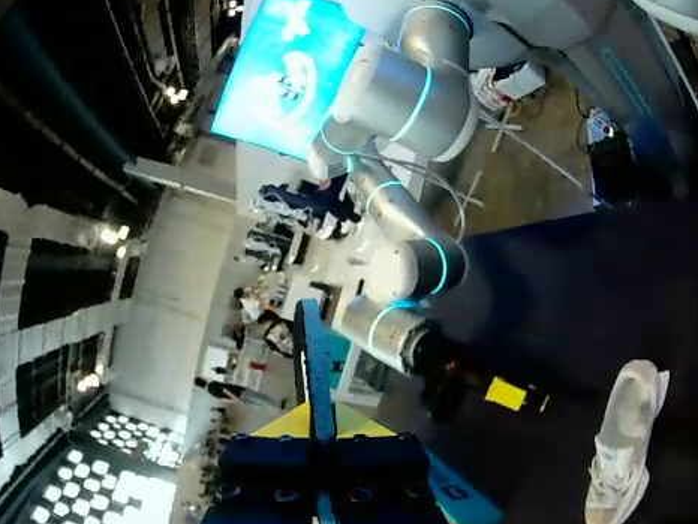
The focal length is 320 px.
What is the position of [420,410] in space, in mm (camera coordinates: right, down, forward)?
(219, 441, 857)

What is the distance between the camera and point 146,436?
6015mm

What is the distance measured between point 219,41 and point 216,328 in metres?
6.762

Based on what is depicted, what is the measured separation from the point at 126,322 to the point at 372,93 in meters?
8.346

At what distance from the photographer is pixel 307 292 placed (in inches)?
166.94

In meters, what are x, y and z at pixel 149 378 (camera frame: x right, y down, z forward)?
(-5.122, 2.944, 6.574)

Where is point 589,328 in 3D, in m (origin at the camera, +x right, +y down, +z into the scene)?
(0.460, 0.116, 0.465)

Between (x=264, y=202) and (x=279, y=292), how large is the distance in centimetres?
129.4

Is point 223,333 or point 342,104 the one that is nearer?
point 342,104

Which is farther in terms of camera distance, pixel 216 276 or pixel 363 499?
pixel 216 276

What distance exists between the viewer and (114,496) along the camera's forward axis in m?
4.246

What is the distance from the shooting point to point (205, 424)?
6493 millimetres

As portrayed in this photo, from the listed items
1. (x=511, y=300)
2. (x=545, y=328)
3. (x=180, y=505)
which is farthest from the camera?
(x=180, y=505)

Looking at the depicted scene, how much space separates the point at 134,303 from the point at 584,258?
825.9 centimetres

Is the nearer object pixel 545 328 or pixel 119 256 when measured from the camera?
pixel 545 328

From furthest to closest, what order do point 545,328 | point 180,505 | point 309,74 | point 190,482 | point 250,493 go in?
point 190,482
point 180,505
point 309,74
point 545,328
point 250,493

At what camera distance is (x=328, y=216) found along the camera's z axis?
4.061 metres

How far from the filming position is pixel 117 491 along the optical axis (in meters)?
4.386

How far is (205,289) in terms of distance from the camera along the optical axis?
6.939 m

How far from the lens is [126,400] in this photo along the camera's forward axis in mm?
6353

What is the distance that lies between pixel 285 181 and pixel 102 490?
8027 millimetres

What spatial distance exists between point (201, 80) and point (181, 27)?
1.711m

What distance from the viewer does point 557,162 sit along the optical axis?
1462 mm
